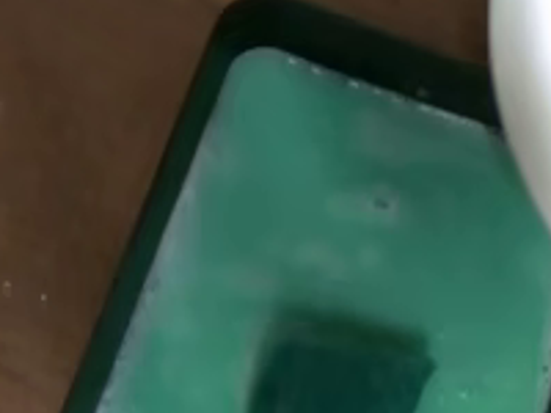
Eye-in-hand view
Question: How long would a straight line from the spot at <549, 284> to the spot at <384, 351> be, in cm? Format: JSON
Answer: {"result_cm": 8.1}

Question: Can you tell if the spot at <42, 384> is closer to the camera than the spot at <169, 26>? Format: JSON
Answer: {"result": true}

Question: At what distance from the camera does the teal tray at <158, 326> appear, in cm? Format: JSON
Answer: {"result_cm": 36.2}

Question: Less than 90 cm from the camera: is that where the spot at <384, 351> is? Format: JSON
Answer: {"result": true}

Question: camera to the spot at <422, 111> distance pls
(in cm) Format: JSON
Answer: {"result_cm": 40.0}

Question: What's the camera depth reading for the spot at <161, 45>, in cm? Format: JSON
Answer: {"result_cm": 41.0}

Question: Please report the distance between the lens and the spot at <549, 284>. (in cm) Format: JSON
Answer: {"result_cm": 38.1}

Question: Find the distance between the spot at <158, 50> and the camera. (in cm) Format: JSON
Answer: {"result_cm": 40.8}

